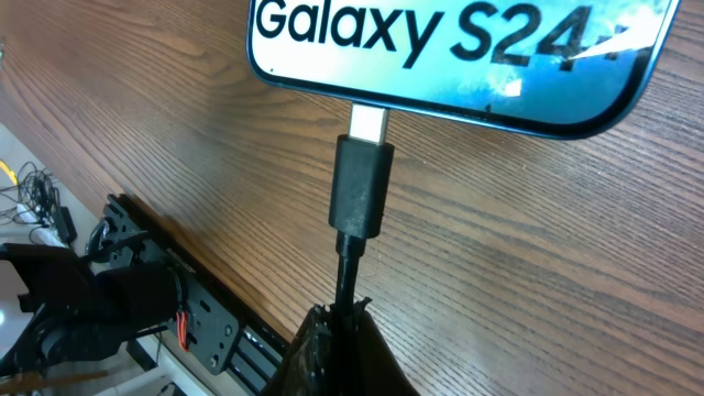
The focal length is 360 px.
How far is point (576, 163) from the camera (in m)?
0.228
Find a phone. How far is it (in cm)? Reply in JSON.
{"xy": [536, 67], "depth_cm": 5.5}
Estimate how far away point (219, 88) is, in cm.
37.0
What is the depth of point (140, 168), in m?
0.438
